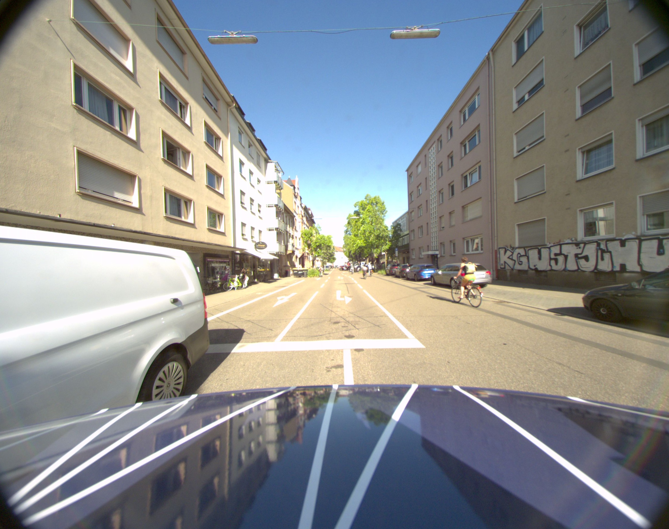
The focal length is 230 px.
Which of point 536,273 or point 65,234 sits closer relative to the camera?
point 65,234

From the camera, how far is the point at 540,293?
10878 millimetres

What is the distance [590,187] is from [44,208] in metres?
19.5

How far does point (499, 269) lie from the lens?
15959 millimetres

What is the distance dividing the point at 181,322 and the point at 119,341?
0.85 m

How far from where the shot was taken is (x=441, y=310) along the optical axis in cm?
813

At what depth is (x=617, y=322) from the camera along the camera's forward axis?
5.48m

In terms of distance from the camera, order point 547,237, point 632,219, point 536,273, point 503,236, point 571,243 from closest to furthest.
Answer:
point 632,219, point 571,243, point 547,237, point 536,273, point 503,236

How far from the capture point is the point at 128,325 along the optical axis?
2139 millimetres

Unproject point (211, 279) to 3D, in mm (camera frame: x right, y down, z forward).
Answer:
(-9392, 959, 17696)

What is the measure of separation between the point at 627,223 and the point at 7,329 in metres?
15.0

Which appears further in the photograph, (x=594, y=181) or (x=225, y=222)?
(x=225, y=222)

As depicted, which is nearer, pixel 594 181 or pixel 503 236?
pixel 594 181

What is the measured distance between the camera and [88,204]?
25.8 ft

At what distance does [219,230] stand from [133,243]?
24.9ft

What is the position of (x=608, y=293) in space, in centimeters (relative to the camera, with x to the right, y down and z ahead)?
(662, 64, 570)

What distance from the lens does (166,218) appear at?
11315 mm

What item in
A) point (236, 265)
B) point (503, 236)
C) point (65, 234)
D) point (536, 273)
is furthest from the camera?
point (236, 265)

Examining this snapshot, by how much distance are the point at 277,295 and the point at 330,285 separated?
6.21 metres

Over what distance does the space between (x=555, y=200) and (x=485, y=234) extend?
570cm

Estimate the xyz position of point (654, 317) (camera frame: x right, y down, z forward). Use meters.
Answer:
(6.65, 1.04, 4.89)

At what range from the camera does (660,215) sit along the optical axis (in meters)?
8.10

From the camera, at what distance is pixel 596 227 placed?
35.1 ft
